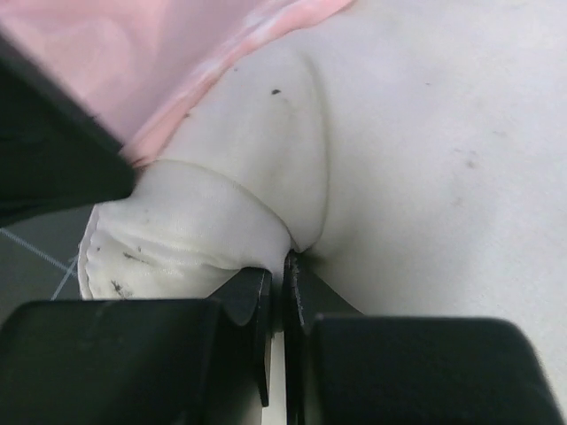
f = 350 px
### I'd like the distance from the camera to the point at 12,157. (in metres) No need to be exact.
It's 0.08 m away.

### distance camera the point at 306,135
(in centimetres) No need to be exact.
Somewhere near 12 cm.

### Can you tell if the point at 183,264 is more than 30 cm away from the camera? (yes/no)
No.

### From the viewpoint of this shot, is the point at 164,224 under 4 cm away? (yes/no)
No.

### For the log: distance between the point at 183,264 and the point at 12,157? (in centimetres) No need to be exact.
Around 5 cm, point to point.

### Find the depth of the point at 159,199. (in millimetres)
Roughly 109 mm.

